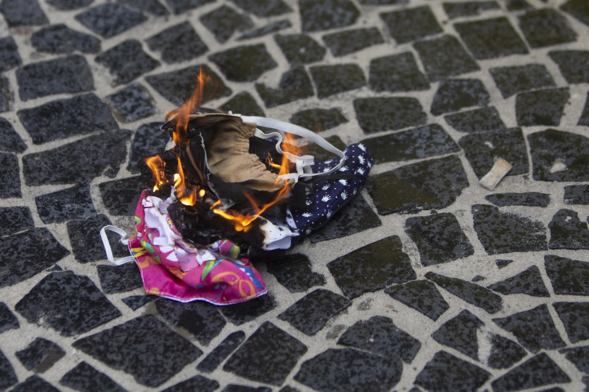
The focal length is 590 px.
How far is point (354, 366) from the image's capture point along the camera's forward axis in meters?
2.34

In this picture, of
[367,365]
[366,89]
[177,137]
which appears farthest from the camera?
[366,89]

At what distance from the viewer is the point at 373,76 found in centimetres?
370

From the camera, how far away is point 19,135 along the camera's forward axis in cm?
325

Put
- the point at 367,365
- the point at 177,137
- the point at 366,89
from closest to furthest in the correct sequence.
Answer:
1. the point at 367,365
2. the point at 177,137
3. the point at 366,89

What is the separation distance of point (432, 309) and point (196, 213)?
1.11 metres

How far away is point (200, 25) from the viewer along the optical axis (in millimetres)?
3959

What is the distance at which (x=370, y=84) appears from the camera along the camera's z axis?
12.0 feet

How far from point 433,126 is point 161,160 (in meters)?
1.55

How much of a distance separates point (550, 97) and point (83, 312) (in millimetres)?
2835

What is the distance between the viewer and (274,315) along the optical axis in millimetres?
2541

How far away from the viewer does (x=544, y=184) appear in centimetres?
307

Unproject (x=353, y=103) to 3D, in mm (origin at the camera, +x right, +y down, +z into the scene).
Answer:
(350, -556, 3553)

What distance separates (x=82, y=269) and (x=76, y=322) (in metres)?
0.29

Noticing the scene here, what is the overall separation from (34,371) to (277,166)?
1.38m

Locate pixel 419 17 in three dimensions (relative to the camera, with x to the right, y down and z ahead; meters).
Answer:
(0.85, -1.22, 4.04)

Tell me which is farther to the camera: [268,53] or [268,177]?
[268,53]

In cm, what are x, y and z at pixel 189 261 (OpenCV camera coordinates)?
(-46, 28, 258)

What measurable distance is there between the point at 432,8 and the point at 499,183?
5.21ft

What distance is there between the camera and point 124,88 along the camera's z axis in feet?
11.7

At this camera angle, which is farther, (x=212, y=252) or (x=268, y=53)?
(x=268, y=53)

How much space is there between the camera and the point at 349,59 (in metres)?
3.80

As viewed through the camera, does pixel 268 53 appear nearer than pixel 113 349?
No
